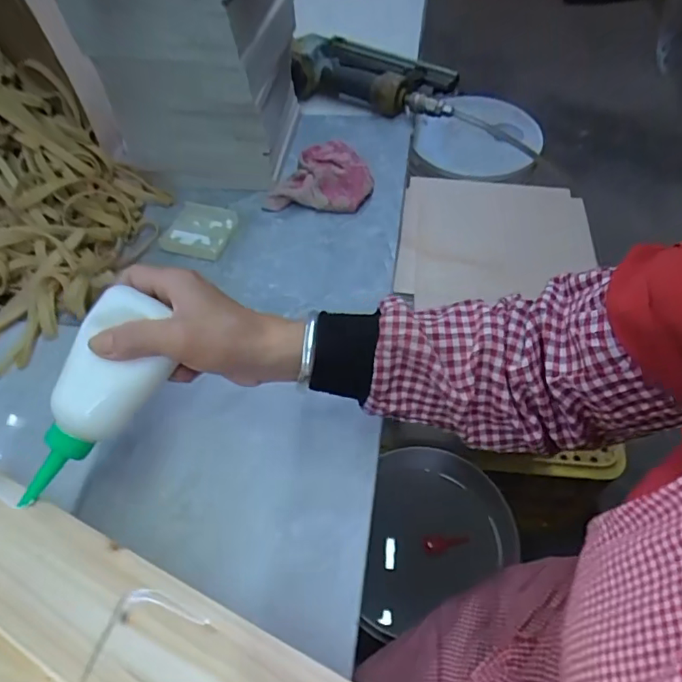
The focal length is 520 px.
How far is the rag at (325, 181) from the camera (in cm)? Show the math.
Endpoints: (269, 193), (371, 193)
Real size ≈ 12.5 cm
Size in pixels = 371 - 269 = 102 px
Distance = focal length · real size / size in pixels = 520 · 12.5 / 102 = 63.7 cm
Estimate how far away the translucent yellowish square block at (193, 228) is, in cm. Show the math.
Endpoints: (163, 232), (226, 246)
Real size ≈ 7.5 cm
Size in pixels = √((226 - 163)² + (246 - 232)²) = 65 px
Distance = focal length · real size / size in pixels = 520 · 7.5 / 65 = 60.0 cm
